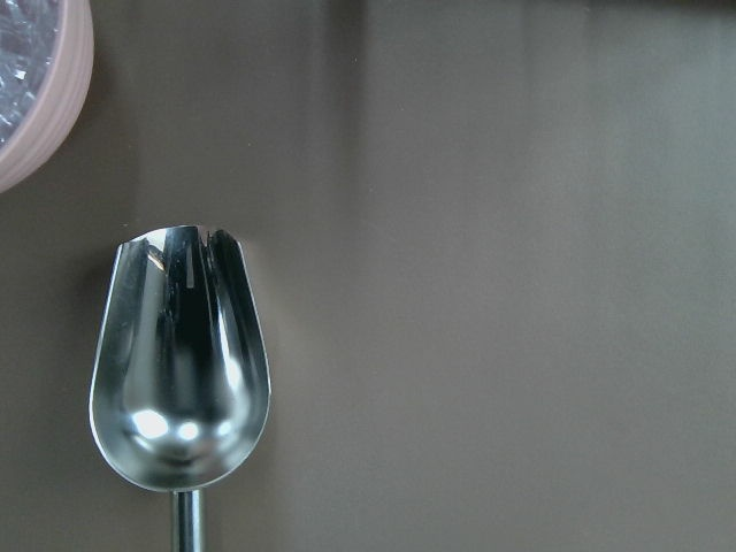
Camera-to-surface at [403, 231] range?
~33.4 centimeters
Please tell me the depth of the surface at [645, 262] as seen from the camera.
~34.5 centimeters
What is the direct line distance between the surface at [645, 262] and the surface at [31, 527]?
~42.0 centimeters
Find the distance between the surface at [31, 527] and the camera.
~32.4 centimeters
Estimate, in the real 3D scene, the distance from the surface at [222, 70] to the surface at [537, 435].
~30.3 centimeters
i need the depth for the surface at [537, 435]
~34.4 centimeters
